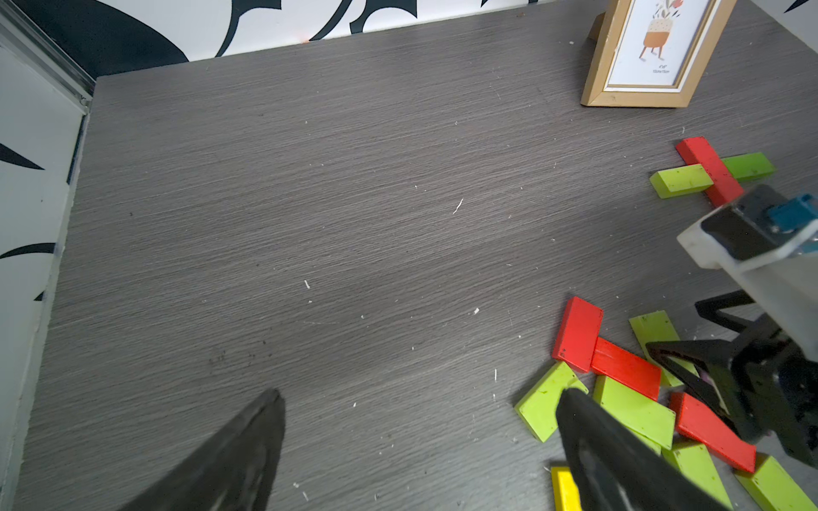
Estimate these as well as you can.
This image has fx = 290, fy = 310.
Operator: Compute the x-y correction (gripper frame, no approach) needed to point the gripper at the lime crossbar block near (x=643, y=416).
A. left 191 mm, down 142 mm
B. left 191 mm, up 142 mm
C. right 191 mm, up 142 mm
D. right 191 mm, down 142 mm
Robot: D.
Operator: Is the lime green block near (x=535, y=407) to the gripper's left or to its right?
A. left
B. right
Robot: B.
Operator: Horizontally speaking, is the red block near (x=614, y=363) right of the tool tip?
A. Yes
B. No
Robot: A.
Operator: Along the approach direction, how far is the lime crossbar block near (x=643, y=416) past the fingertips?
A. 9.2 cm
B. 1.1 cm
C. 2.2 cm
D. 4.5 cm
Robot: A.
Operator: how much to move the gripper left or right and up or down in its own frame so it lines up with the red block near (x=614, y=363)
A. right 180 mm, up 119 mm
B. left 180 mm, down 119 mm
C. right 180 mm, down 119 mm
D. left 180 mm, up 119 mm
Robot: C.
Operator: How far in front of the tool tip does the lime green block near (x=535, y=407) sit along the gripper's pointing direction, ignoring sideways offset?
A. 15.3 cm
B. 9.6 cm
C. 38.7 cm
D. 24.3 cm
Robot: B.
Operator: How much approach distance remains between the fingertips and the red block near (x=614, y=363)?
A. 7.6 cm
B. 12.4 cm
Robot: B.
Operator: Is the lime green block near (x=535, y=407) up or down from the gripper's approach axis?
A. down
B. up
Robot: A.
